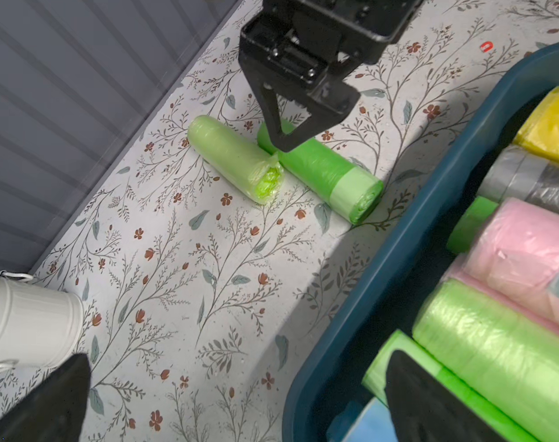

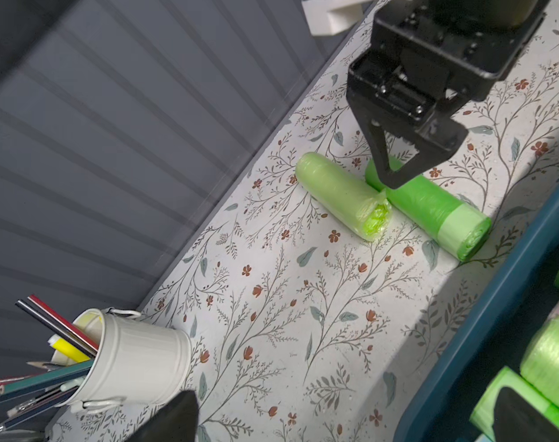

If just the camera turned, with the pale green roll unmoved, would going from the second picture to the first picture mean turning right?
yes

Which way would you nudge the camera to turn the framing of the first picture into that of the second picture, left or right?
left

